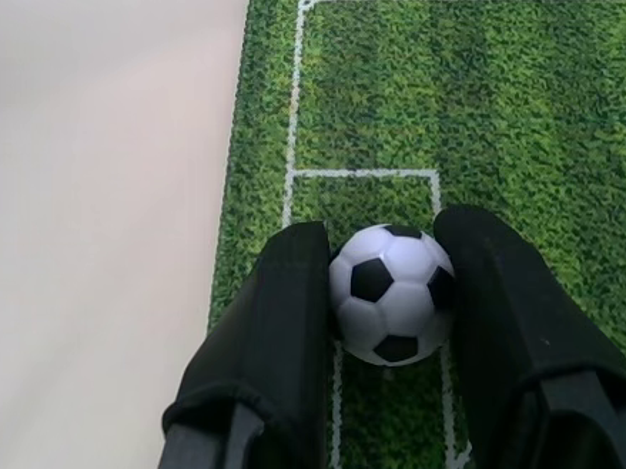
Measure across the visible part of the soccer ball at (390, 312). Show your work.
Actual span ≈ 2.0 cm
Edges: (390, 227), (390, 367)
Span in pixels = 367 - 227 = 140 px
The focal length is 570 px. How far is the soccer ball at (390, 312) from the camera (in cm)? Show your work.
Distance from the camera = focal length × actual span / span in pixels = 570 × 2.0 / 140 = 8.1 cm
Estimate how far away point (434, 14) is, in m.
0.133
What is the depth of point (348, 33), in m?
0.131
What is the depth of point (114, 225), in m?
0.114
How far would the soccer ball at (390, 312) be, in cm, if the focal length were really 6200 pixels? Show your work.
Distance from the camera = focal length × actual span / span in pixels = 6200 × 2.0 / 140 = 88.6 cm
